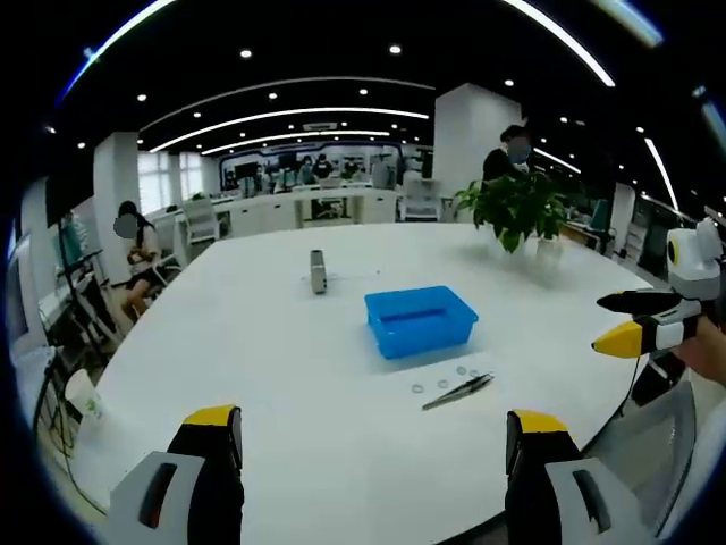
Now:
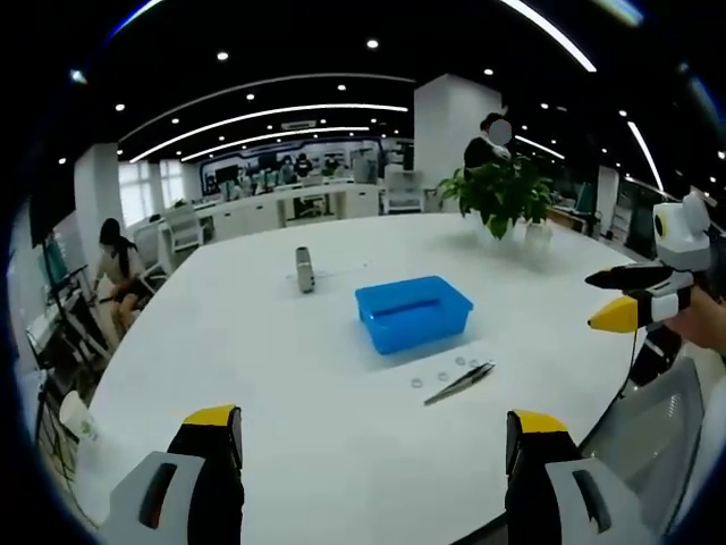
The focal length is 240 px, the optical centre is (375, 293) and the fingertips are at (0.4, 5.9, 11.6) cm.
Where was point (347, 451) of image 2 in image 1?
[347, 449]
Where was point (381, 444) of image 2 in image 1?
[380, 444]
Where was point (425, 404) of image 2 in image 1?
[424, 409]
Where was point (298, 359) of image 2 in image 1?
[307, 358]
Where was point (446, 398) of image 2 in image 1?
[444, 404]
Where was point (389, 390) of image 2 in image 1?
[392, 394]
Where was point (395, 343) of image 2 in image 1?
[400, 349]
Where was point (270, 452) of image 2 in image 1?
[272, 447]
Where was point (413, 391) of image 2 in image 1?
[413, 396]
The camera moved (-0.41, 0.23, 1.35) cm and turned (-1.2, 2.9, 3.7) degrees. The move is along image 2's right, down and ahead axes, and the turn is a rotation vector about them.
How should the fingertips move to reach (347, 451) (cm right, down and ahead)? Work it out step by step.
Match in image 1: (347, 449)
Lens distortion: too large to triangulate
Depth by eye ≈ 21.6 cm
Right of the camera ≈ -3.0 cm
Down from the camera ≈ 16.9 cm
From the fingertips = (right, down, depth) − fingertips = (-3.0, 16.9, 21.6) − (0.4, 5.9, 11.6) = (-3.4, 11.0, 10.0) cm
Is that point where the fingertips would close? no
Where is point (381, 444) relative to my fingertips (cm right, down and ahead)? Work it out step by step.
Match in image 1: (380, 444)
Lens distortion: too large to triangulate
Depth by eye ≈ 22.4 cm
Right of the camera ≈ 0.6 cm
Down from the camera ≈ 16.4 cm
From the fingertips = (right, down, depth) − fingertips = (0.6, 16.4, 22.4) − (0.4, 5.9, 11.6) = (0.2, 10.5, 10.8) cm
Is that point where the fingertips would close? no
